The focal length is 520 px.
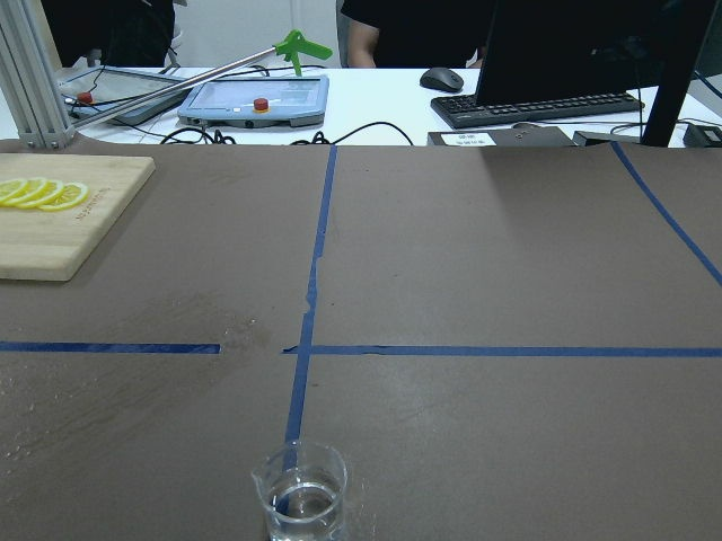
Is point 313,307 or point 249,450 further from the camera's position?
point 313,307

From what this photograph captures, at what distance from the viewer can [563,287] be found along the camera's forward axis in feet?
1.650

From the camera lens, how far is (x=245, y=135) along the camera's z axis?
1.015 m

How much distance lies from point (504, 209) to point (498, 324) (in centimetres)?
20.1

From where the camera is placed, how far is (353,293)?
1.620 feet

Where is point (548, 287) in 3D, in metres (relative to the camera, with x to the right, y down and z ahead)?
(0.180, 0.019, 0.503)

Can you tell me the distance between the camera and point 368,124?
1.064m

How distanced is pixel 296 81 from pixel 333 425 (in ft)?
3.196

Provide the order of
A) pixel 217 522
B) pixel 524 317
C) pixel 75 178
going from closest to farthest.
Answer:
pixel 217 522, pixel 524 317, pixel 75 178

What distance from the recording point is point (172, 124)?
1065mm

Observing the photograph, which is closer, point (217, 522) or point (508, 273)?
point (217, 522)

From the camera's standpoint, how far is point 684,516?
32.6cm

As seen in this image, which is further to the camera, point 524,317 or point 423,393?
point 524,317

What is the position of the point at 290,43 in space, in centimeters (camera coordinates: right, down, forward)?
(-16.4, -51.5, 119.0)

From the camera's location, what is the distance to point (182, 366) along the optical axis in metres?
0.422

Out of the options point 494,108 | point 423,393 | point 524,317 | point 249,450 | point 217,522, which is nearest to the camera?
point 217,522

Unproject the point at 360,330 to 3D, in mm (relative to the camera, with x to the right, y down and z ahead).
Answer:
(-2, 54, 455)

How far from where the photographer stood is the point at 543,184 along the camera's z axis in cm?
66.3

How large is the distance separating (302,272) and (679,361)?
341mm

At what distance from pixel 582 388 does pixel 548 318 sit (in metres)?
0.079

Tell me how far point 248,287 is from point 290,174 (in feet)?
0.759

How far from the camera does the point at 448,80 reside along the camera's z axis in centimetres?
121.4

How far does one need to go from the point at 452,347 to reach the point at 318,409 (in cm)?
12.6
